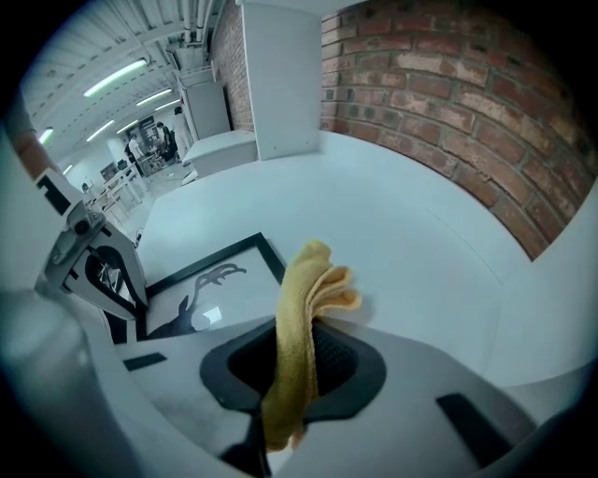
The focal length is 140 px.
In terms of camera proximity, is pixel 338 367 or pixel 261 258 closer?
pixel 338 367

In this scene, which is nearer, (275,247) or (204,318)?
(204,318)

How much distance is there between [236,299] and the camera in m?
0.137

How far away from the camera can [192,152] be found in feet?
2.589

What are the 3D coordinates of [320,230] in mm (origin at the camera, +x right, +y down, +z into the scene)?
(33, -19, 204)

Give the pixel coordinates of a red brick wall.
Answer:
(448, 111)

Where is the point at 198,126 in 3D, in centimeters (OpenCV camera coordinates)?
(-134.3, -156.9, 131.7)

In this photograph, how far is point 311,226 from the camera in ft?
0.684

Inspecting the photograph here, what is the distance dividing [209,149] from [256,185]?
0.826 metres

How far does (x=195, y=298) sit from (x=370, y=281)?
0.204m

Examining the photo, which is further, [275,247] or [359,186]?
[359,186]

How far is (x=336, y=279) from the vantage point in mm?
113

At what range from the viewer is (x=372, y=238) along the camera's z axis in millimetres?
194

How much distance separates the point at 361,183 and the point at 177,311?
0.408 meters

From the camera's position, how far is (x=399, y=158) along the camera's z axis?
260 mm

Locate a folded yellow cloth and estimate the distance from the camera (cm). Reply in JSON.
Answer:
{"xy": [308, 289], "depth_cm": 10.0}

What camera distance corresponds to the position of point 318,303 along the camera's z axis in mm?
107

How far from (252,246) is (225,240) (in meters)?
0.048

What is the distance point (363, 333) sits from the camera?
0.412ft
